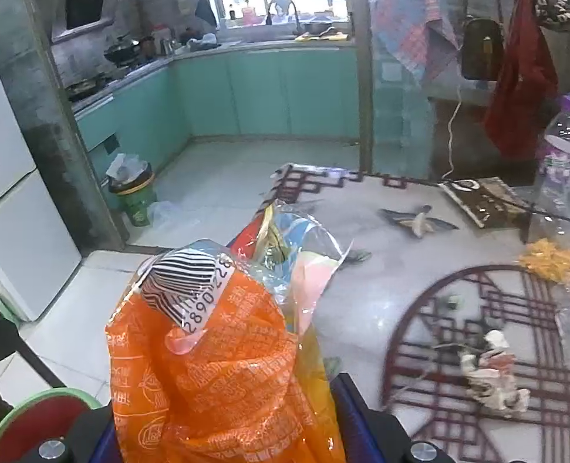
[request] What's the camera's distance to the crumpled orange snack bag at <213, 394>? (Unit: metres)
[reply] About 0.078 m.
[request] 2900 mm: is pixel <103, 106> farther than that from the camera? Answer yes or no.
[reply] No.
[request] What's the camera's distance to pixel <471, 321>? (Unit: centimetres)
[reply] Somewhere near 39.9 cm.
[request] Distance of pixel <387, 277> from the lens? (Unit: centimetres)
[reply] Its depth is about 46.8 cm.
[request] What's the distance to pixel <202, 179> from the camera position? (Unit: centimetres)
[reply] Depth: 233.6 cm.
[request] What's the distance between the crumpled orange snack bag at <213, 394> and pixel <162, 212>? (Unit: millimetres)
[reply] Somewhere around 2077 mm.
